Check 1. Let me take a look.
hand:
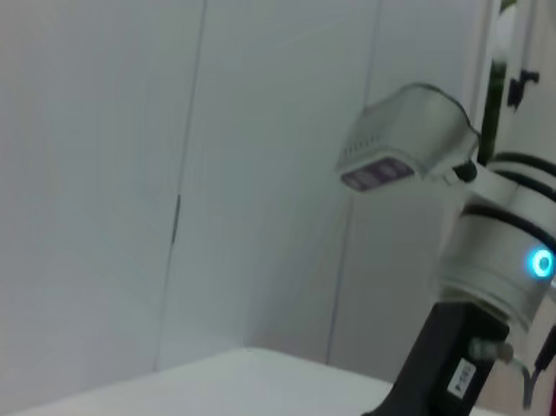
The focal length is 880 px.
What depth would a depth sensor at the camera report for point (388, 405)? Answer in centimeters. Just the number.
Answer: 43.5
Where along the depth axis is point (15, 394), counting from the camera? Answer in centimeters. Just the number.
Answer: 62.2
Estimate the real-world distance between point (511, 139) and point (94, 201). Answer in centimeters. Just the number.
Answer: 34.6
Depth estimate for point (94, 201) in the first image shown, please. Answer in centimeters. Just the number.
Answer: 66.6
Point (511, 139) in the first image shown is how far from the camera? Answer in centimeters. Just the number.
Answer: 42.8
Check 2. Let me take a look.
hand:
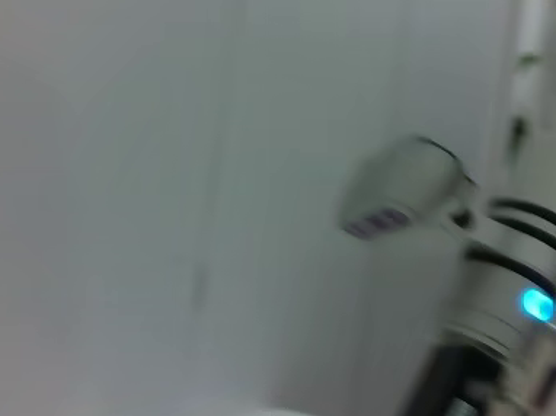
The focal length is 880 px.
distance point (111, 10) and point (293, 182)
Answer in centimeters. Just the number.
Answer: 32.6
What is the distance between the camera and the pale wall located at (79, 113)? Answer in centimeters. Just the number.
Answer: 64.0
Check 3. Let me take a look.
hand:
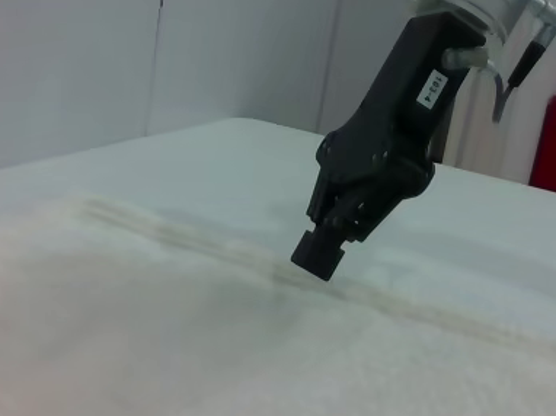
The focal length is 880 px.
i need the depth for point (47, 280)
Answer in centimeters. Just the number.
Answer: 45.6
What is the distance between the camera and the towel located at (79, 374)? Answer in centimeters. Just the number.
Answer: 37.1
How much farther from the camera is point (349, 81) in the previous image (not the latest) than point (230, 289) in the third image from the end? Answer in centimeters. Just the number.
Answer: 14.6
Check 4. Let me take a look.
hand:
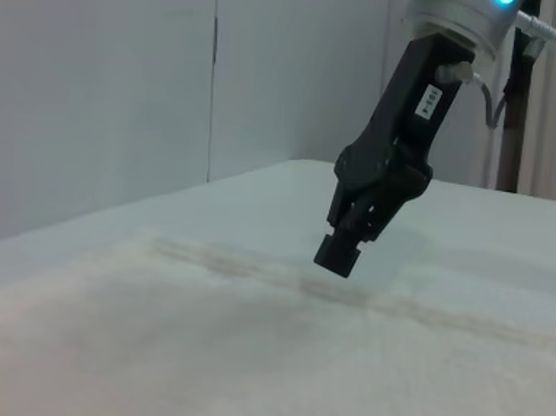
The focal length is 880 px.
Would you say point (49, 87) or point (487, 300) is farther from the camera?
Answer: point (49, 87)
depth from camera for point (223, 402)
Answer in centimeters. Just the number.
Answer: 40.0
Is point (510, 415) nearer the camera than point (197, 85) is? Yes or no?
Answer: yes
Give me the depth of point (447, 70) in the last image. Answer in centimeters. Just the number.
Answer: 43.4
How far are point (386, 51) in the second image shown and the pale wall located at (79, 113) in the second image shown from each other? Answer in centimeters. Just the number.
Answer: 53.2
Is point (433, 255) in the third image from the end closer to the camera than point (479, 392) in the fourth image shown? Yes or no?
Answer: no
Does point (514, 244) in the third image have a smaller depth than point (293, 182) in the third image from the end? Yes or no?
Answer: yes
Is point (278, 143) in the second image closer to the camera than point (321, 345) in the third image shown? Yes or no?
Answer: no
